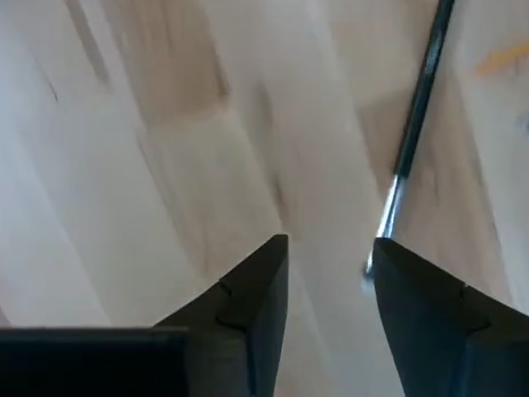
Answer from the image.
Query: to reach the thin black paintbrush at x=440, y=25 do the jaws go right?
Result: Yes
Query: Estimate the distance from the camera to the thin black paintbrush at x=440, y=25. Roughly is fine. Answer in a sentence.
Result: From the viewpoint of this photo, the thin black paintbrush at x=440, y=25 is 14 centimetres away.
Query: In the wrist camera's image, what's the vertical gap between the thin black paintbrush at x=440, y=25 and the gripper's pointing direction? Roughly is fine. Answer in a sentence.
Result: For the arm to point straight at the thin black paintbrush at x=440, y=25, its up/down shift in the gripper's own frame is 7 centimetres up.
